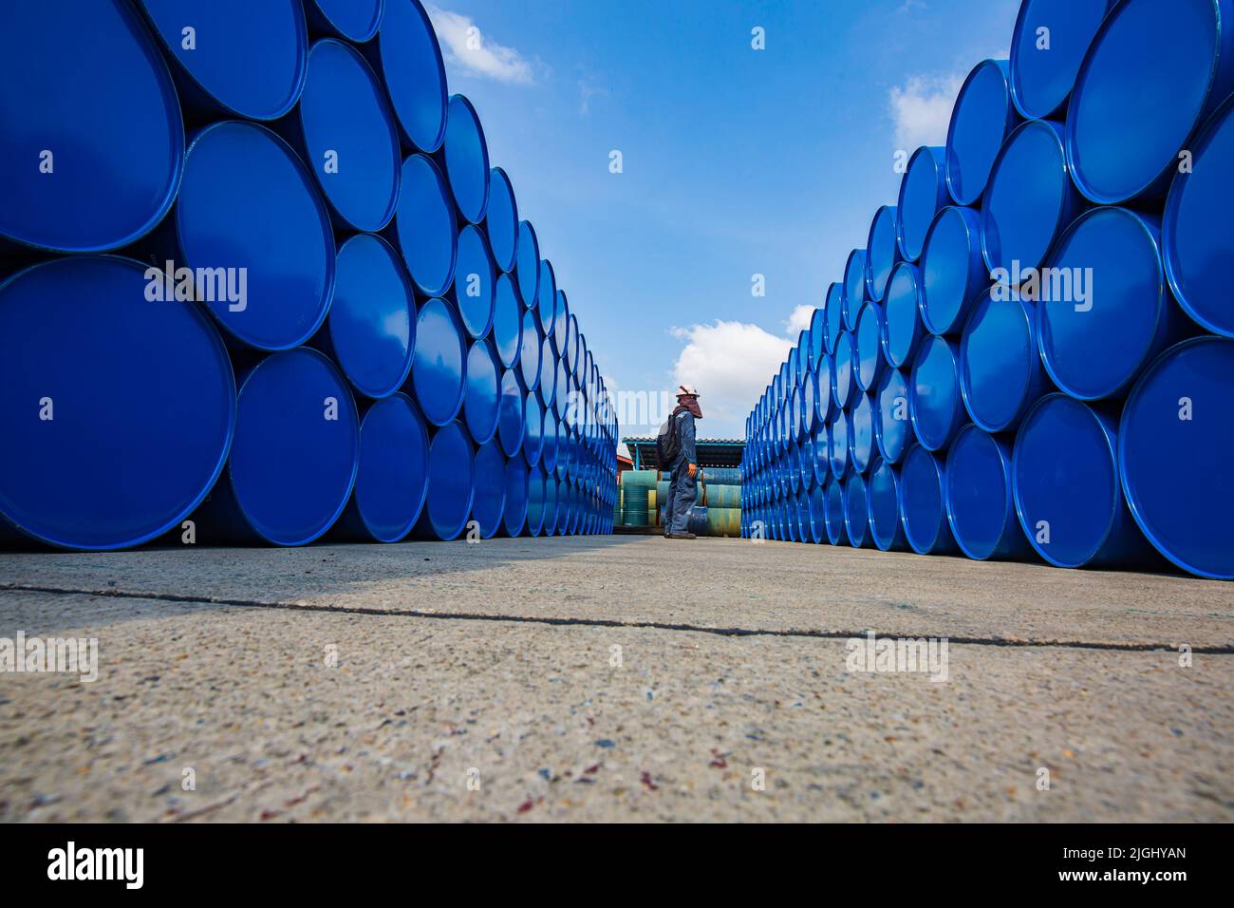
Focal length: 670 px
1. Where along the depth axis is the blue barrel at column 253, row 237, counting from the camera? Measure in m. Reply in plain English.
In camera coordinates, the blue barrel at column 253, row 237 has a depth of 1.67 m.
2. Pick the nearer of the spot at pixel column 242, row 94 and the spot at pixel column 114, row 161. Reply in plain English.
Looking at the spot at pixel column 242, row 94 and the spot at pixel column 114, row 161, the camera sits closer to the spot at pixel column 114, row 161.
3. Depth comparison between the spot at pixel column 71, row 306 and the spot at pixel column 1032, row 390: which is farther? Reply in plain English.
Of the spot at pixel column 71, row 306 and the spot at pixel column 1032, row 390, the one sitting further away is the spot at pixel column 1032, row 390.
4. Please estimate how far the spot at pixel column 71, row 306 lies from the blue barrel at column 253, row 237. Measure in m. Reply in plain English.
Going straight from the spot at pixel column 71, row 306 to the blue barrel at column 253, row 237 covers 0.46 m.
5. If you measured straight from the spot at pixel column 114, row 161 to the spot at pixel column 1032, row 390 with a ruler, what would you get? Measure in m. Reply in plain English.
The distance of the spot at pixel column 114, row 161 from the spot at pixel column 1032, row 390 is about 2.49 m.
